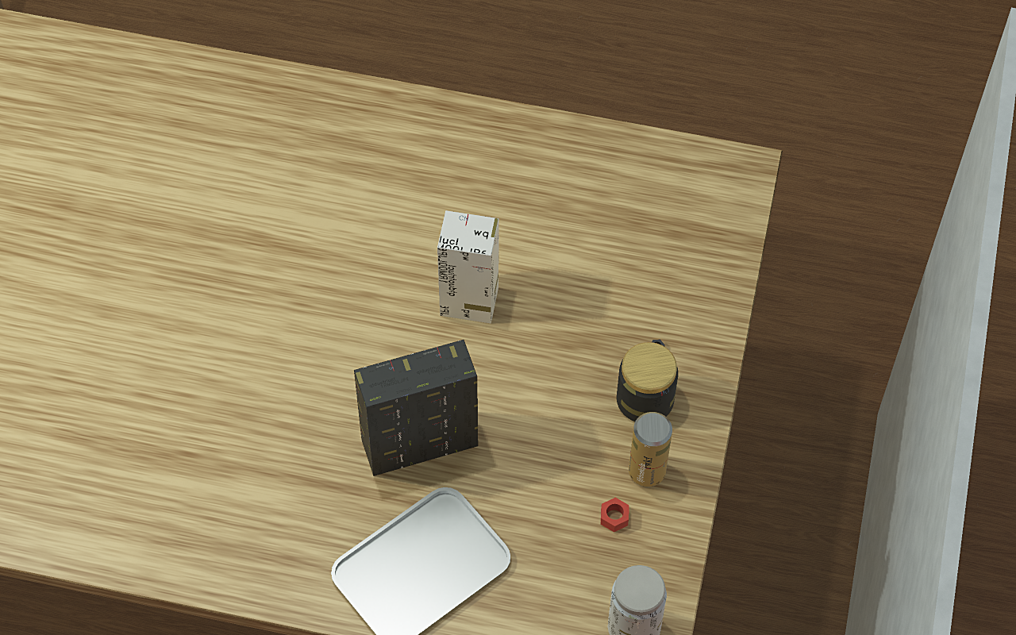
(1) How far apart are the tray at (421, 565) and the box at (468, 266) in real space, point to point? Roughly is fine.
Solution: 43 cm
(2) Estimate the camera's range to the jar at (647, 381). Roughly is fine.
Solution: 303 cm
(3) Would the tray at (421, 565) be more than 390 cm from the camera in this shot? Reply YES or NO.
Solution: NO
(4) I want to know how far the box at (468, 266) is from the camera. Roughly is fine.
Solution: 307 cm
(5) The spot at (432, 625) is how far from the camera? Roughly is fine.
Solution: 295 cm
